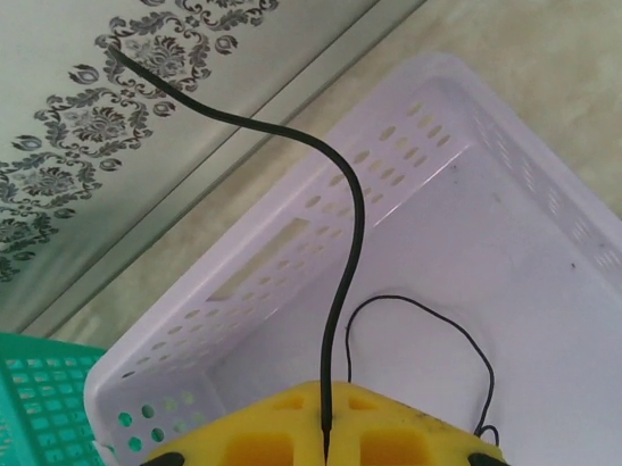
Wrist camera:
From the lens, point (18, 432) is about 233 mm away.
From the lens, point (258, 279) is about 242 mm away.
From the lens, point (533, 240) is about 215 mm away.
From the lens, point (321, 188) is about 198 mm away.
